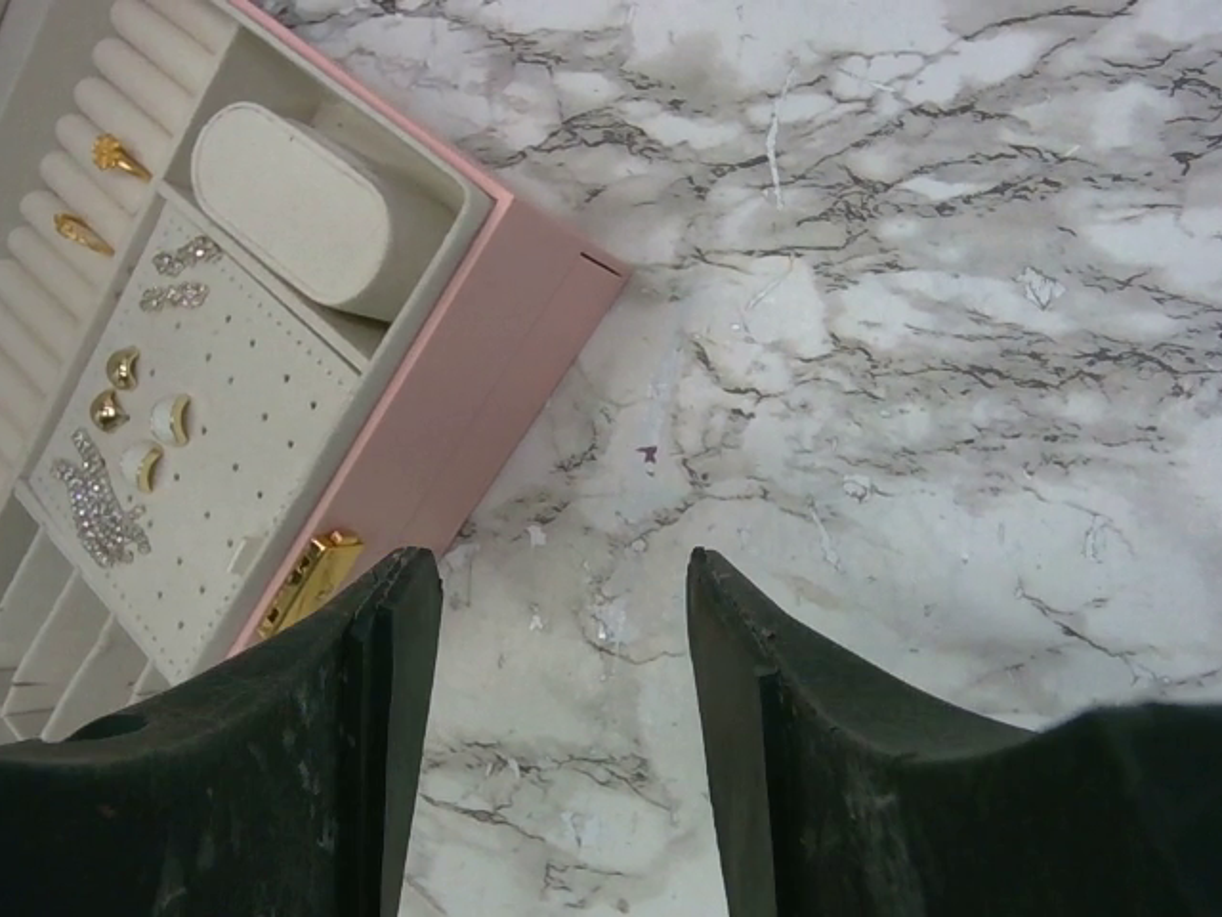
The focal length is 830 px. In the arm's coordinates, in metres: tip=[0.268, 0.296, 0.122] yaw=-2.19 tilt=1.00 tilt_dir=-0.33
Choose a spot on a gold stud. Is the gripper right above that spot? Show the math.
Gold stud: pixel (121, 363)
Where the gripper would land: (722, 547)
Error right in the image ≈ -0.152 m
Error up in the image ≈ 0.054 m
Image right, in the arm's axes = (cos(yaw), sin(yaw)) = (cos(-2.19), sin(-2.19)) = (-0.580, -0.814)
Image up, in the arm's axes = (-sin(yaw), cos(yaw)) = (0.814, -0.580)
Move = error right · image right + error up · image up = -0.152 · (-0.580, -0.814) + 0.054 · (0.814, -0.580) = (0.132, 0.092) m
New position = tip + move = (0.268, 0.296) + (0.132, 0.092) = (0.400, 0.388) m
Distance to move = √(0.132² + 0.092²) = 0.161 m
Lined up (within 0.02 m)? 0.161 ≥ 0.02, so no
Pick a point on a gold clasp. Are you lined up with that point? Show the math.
Gold clasp: pixel (329, 558)
Where the gripper would land: (722, 547)
Error right in the image ≈ -0.083 m
Error up in the image ≈ -0.001 m
Image right, in the arm's axes = (cos(yaw), sin(yaw)) = (cos(-2.19), sin(-2.19)) = (-0.580, -0.814)
Image up, in the arm's axes = (-sin(yaw), cos(yaw)) = (0.814, -0.580)
Move = error right · image right + error up · image up = -0.083 · (-0.580, -0.814) + (-0.001) · (0.814, -0.580) = (0.047, 0.068) m
New position = tip + move = (0.268, 0.296) + (0.047, 0.068) = (0.315, 0.364) m
Distance to move = √(0.047² + 0.068²) = 0.083 m
Lined up (within 0.02 m)? 0.083 ≥ 0.02, so no
